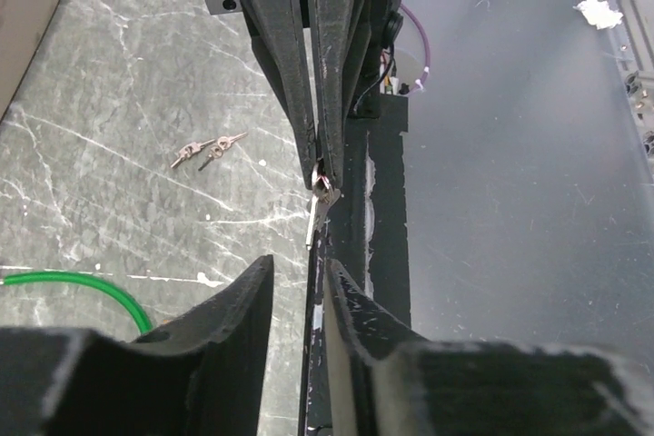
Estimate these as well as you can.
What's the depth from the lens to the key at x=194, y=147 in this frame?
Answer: 0.541 m
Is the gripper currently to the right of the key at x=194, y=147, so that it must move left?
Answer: yep
